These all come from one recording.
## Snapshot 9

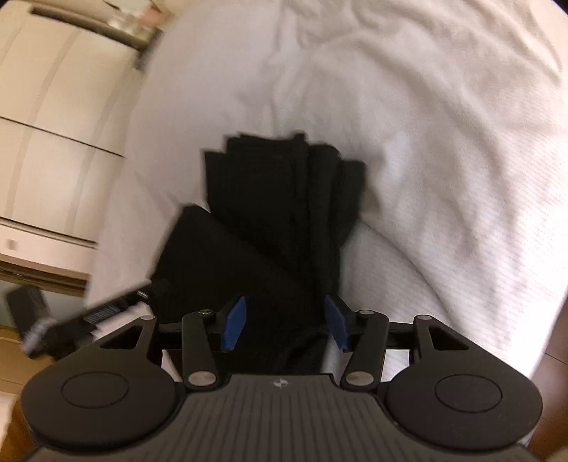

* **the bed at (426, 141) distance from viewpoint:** 0.168 m
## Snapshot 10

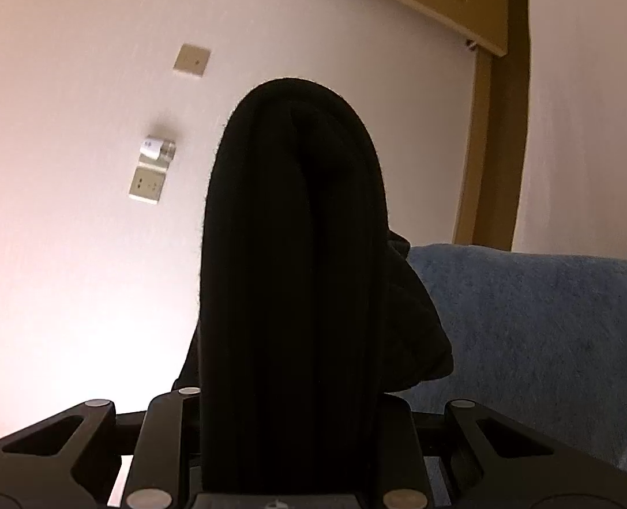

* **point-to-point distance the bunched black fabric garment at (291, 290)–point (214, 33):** 1.341 m
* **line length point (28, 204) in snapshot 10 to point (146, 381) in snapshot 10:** 0.609 m
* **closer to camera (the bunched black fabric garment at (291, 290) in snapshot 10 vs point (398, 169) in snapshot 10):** the bunched black fabric garment at (291, 290) in snapshot 10
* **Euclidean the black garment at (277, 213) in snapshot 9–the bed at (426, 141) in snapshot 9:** 0.127 m
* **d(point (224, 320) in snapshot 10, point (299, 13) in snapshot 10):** 1.445 m
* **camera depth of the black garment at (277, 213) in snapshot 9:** 0.199 m
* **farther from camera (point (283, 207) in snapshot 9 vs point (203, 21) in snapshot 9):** point (203, 21) in snapshot 9
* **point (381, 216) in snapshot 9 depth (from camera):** 0.190 m
